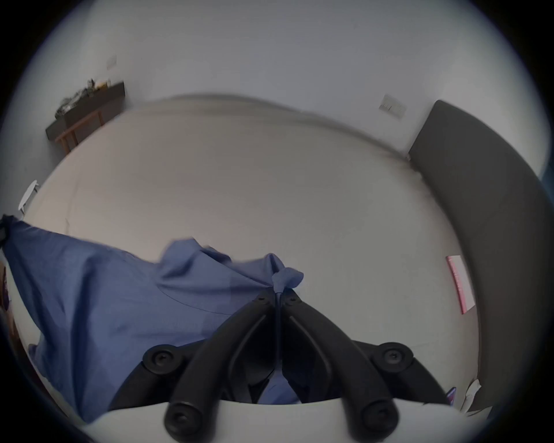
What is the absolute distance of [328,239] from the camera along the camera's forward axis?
29.8 cm

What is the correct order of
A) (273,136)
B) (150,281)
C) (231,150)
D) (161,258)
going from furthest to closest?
(273,136) > (231,150) > (161,258) > (150,281)

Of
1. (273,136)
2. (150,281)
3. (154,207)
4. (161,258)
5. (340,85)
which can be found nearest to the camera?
(150,281)

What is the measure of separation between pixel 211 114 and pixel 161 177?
17.96 inches

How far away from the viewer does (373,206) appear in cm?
39.1

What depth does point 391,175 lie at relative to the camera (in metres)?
0.552

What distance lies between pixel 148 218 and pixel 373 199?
54.3 centimetres

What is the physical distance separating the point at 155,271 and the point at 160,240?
0.218 ft

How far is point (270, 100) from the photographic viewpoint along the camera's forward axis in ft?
2.659

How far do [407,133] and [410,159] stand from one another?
0.182 m

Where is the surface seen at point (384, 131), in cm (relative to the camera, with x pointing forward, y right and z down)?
(81.2, 70.2, -58.5)

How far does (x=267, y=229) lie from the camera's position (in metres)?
0.287

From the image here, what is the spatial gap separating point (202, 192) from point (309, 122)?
0.651 m

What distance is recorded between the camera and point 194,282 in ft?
0.582

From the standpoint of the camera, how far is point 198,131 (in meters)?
0.472

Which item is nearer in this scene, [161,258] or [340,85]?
[161,258]

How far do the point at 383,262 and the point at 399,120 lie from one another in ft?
3.348

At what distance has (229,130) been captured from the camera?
49.9 cm

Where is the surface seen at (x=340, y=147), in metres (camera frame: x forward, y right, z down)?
(0.576, 0.253, -0.293)

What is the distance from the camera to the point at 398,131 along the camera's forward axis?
0.779 metres

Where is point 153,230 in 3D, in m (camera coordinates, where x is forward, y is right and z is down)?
(0.238, -0.218, 0.016)

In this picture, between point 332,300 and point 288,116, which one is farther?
point 288,116

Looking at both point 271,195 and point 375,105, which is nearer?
point 271,195
